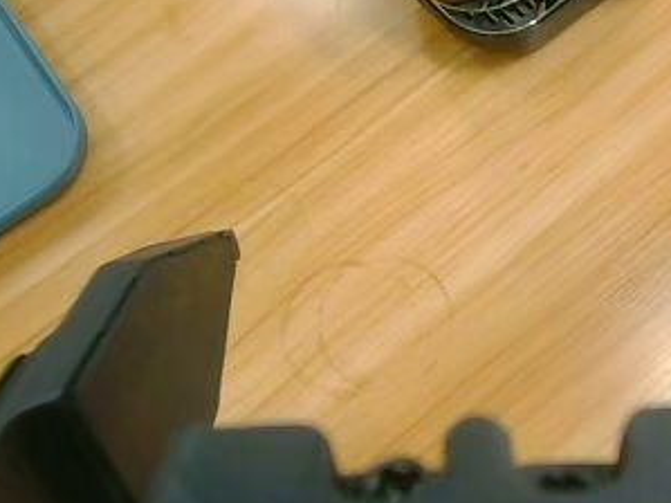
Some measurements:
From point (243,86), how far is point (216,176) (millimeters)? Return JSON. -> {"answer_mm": 49}
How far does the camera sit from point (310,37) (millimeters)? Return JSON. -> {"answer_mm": 351}
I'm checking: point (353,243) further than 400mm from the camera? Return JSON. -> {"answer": false}
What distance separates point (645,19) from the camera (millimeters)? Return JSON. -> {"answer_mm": 314}
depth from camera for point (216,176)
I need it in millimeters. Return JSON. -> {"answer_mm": 334}
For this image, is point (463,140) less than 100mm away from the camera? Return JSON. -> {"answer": false}
